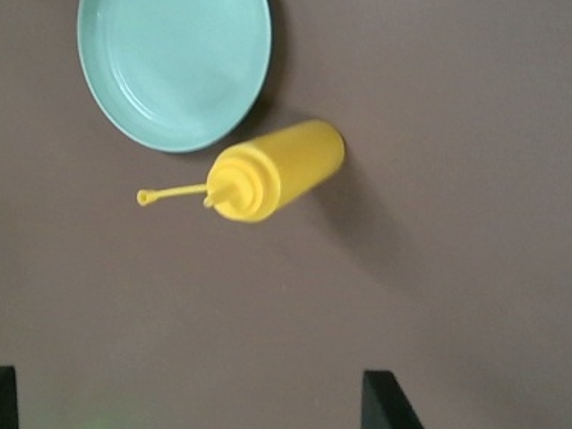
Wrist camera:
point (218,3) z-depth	477mm.
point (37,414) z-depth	722mm.
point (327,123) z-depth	469mm.
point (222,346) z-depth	572mm.
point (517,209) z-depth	427mm.
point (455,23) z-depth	411mm.
